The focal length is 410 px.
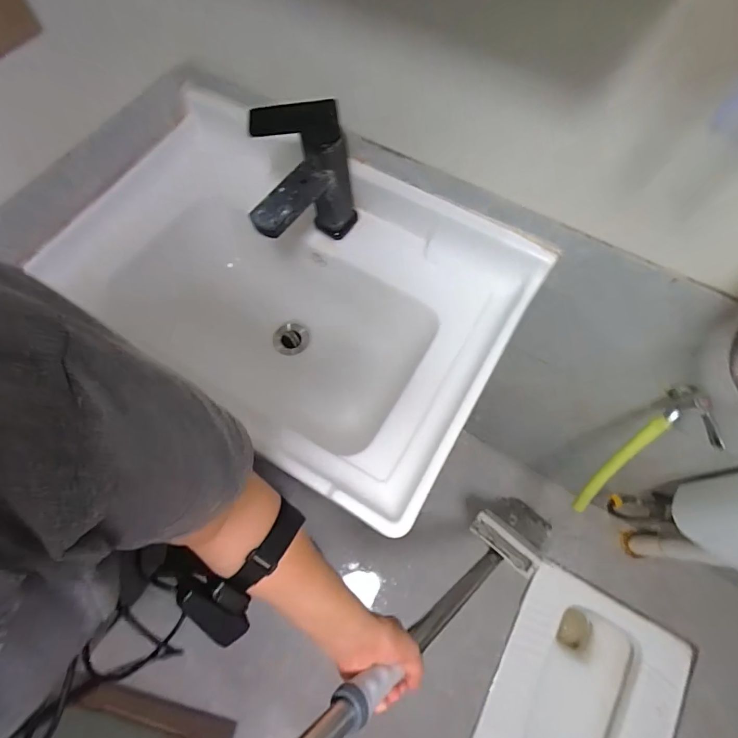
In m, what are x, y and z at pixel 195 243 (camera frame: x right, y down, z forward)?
(-0.282, -0.204, 0.672)

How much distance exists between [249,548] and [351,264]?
41.0 cm

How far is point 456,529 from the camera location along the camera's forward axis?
119.3 cm

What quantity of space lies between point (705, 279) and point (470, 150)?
299 millimetres

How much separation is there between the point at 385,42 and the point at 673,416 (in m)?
0.624

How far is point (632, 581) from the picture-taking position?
44.39 inches

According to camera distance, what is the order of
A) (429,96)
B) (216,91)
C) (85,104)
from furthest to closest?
(216,91) > (85,104) > (429,96)

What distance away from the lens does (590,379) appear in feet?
2.308

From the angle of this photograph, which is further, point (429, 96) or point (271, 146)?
point (271, 146)

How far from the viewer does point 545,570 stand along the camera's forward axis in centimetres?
114.6

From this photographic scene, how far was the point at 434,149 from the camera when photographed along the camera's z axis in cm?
51.6

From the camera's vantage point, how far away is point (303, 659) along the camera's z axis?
1.139 meters

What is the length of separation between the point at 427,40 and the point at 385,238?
24.5cm

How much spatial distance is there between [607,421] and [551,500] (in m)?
0.452

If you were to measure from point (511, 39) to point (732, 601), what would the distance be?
139.5 centimetres

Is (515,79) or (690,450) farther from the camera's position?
(690,450)

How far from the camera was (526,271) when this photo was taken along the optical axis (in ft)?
1.763

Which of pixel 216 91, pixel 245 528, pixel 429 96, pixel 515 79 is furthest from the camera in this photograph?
pixel 216 91

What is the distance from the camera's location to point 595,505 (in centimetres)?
116.2

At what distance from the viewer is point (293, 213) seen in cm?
48.3

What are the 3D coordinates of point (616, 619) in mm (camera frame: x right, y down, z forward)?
(670, 676, 1113)

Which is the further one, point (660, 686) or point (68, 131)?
point (660, 686)

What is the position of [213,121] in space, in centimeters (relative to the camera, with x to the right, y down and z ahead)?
(-24.2, -38.5, 64.0)
